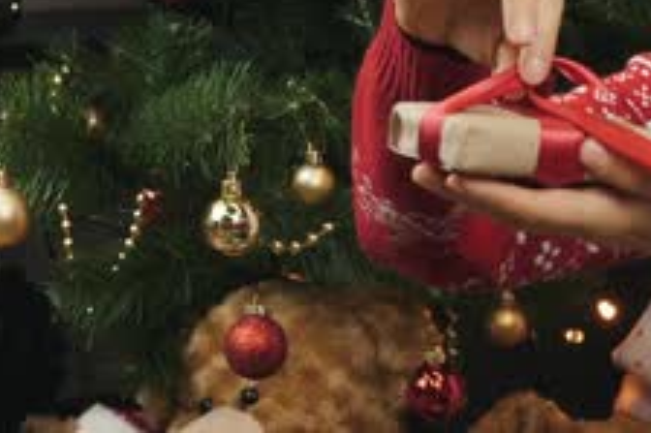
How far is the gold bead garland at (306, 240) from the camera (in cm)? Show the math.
Opposite edges: (268, 250), (336, 227)
Physical span ≈ 5.0 cm
Apparent span = √((336 − 268)² + (250 − 227)²) = 72 px
Focal length ≈ 3850 px
Distance from the camera = focal length × physical span / apparent span = 3850 × 5.0 / 72 = 267.4 cm
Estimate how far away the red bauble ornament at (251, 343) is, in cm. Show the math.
Opposite edges: (255, 305), (255, 381)
Physical span ≈ 5.2 cm
Apparent span = 381 − 305 = 76 px
Distance from the camera = focal length × physical span / apparent span = 3850 × 5.2 / 76 = 263.4 cm
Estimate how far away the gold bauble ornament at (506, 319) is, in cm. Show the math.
Opposite edges: (508, 290), (508, 348)
Physical span ≈ 4.1 cm
Apparent span = 348 − 290 = 58 px
Distance from the camera = focal length × physical span / apparent span = 3850 × 4.1 / 58 = 272.2 cm
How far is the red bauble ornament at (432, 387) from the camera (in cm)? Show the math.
Opposite edges: (436, 360), (436, 422)
Physical span ≈ 4.3 cm
Apparent span = 422 − 360 = 62 px
Distance from the camera = focal length × physical span / apparent span = 3850 × 4.3 / 62 = 267.0 cm
